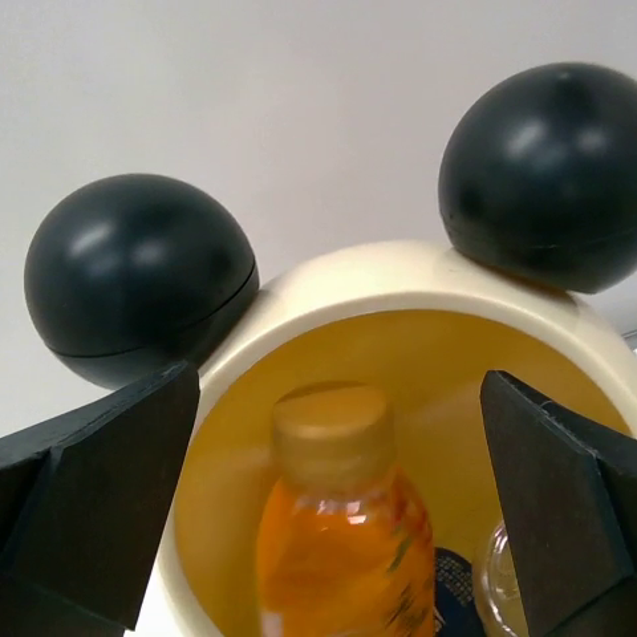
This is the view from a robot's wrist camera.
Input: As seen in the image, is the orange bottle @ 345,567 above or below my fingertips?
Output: below
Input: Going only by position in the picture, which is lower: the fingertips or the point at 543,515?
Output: the point at 543,515
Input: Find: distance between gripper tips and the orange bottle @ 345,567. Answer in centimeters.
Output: 6.5
